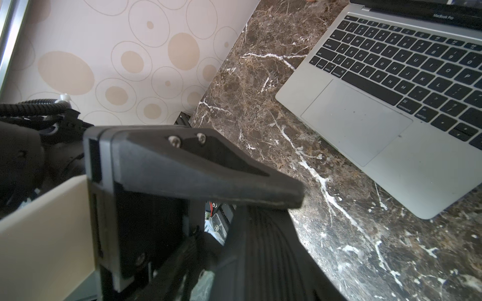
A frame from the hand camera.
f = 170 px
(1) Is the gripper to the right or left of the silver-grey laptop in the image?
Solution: left
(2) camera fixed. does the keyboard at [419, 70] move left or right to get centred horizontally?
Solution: left
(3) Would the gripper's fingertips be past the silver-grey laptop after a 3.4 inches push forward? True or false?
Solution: false
